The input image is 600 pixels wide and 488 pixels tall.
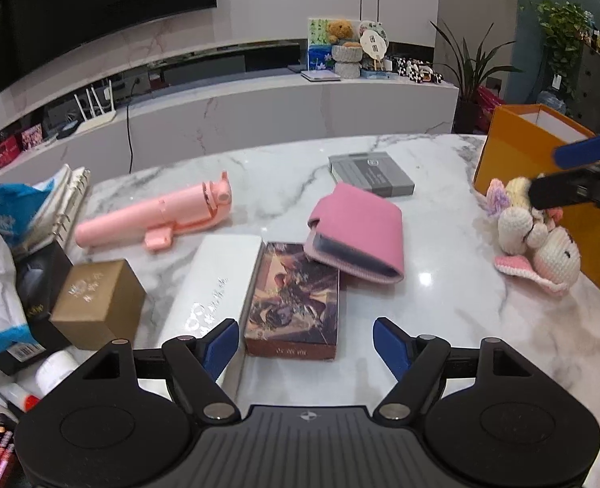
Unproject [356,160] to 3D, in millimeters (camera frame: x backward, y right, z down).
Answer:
(-348, 69, -101)

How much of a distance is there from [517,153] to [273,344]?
12.41 inches

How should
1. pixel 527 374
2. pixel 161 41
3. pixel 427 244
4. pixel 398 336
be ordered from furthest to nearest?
pixel 161 41 → pixel 427 244 → pixel 398 336 → pixel 527 374

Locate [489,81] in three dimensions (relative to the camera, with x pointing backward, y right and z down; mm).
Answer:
(-1409, 1199, -1055)

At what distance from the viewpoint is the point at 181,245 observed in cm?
27.3

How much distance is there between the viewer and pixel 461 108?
1.311 metres

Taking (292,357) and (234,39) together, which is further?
(234,39)

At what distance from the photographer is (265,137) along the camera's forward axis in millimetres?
1208

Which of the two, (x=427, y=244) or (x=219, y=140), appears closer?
(x=427, y=244)

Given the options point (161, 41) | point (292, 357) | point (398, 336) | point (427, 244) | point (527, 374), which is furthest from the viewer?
point (161, 41)

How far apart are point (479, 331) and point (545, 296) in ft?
0.312

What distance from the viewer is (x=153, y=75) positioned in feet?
3.804

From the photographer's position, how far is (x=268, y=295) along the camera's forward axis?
0.195m

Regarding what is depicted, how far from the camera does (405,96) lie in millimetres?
1196

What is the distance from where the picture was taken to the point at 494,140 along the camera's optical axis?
0.908ft

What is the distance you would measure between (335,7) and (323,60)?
0.947 ft

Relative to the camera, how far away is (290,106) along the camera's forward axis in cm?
114.2

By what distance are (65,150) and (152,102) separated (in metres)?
0.442

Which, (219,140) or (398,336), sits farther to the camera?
(219,140)

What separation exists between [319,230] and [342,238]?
1.8 centimetres

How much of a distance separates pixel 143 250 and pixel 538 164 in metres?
0.424

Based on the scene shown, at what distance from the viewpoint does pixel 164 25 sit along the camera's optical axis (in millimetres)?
931

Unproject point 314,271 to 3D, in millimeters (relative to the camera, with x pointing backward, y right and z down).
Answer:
(-209, 10, 19)
